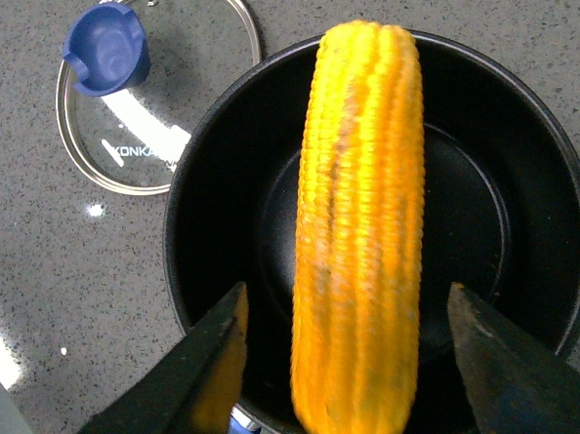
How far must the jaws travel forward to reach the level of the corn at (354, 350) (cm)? It's 0.5 cm.
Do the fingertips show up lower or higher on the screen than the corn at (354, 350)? In the 2D image, the fingertips appear higher than the corn at (354, 350).
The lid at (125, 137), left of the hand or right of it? I'd say left.
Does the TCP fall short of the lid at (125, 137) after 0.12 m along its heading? yes
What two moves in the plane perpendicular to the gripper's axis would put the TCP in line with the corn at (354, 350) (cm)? It's 0.6 cm right and 2.9 cm down in the gripper's frame.
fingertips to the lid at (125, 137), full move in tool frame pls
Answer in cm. In the end effector's own frame, reaching the lid at (125, 137) takes a move of 14.6 cm left, 3.1 cm down and 19.9 cm forward.
